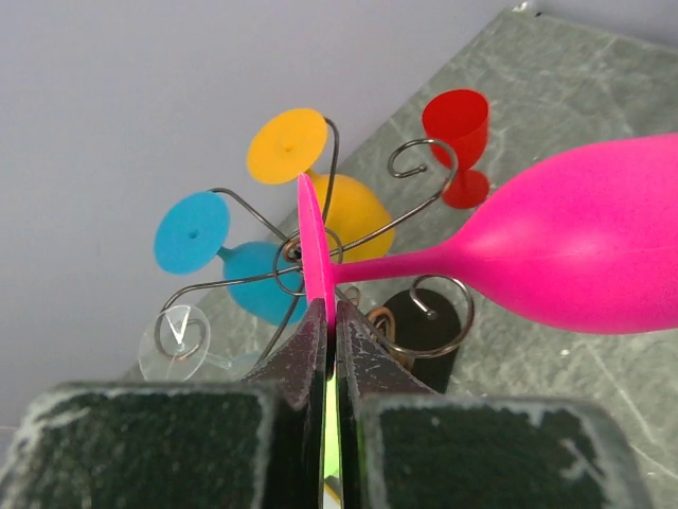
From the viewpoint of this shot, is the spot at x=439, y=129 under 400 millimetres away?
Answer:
No
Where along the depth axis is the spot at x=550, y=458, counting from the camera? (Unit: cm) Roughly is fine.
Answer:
3 centimetres.
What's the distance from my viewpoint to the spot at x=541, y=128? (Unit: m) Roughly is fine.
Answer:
Looks like 0.65 metres.
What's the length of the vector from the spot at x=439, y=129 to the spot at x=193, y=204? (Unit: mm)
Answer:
Around 360 millimetres, point to point.
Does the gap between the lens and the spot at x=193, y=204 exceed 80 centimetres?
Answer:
No
